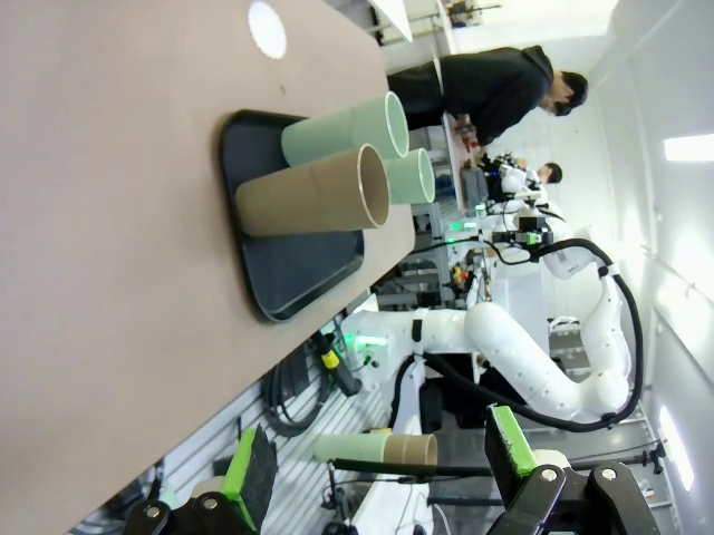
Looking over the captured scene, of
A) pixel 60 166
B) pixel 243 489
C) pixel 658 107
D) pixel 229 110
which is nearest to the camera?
pixel 243 489

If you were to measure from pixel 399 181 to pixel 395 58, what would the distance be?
3813 mm

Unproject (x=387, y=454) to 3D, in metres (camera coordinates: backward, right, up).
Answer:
(-0.731, 0.060, -0.347)

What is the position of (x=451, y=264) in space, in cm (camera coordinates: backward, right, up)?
(-234.6, 55.5, 5.4)

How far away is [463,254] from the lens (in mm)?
2456

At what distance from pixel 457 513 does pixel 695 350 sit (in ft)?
7.677

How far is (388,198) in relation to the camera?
43.6 centimetres

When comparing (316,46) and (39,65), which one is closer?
(39,65)

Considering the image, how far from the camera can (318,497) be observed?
791mm

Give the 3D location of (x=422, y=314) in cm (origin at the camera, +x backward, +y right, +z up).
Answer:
(-98.9, 16.1, -10.1)

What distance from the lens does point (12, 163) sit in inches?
8.03

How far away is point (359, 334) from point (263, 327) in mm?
552

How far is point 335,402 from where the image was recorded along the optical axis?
2.982 ft

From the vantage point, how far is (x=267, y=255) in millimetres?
486

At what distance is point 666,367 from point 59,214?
4184mm

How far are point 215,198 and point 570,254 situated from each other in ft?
2.779

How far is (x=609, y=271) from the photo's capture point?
34.21 inches

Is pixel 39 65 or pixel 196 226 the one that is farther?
pixel 196 226

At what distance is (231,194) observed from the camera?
16.53 inches

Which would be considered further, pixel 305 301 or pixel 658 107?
pixel 658 107

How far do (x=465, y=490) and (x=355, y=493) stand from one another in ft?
9.104

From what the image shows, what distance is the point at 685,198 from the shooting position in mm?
2541

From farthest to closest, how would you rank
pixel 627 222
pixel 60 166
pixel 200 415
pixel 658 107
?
pixel 627 222 > pixel 658 107 > pixel 200 415 > pixel 60 166
